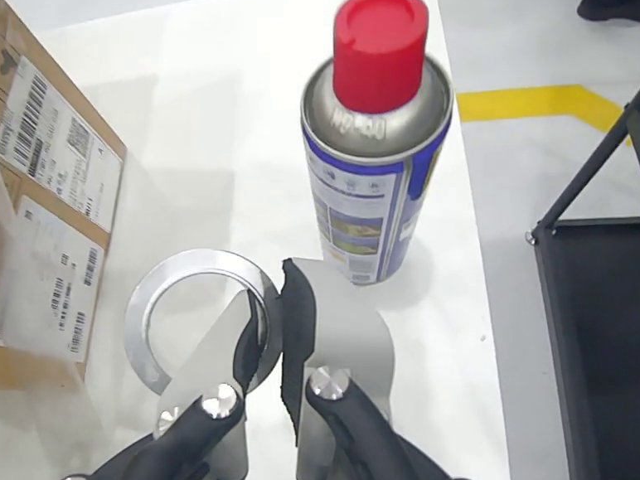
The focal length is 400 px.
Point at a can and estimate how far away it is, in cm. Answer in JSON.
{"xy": [375, 107], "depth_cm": 14.2}
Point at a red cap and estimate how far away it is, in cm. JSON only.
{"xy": [380, 31], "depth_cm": 12.5}
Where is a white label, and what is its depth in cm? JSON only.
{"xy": [44, 137], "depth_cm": 27.7}
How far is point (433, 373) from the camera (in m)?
0.272
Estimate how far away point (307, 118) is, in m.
0.163
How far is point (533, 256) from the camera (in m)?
0.821
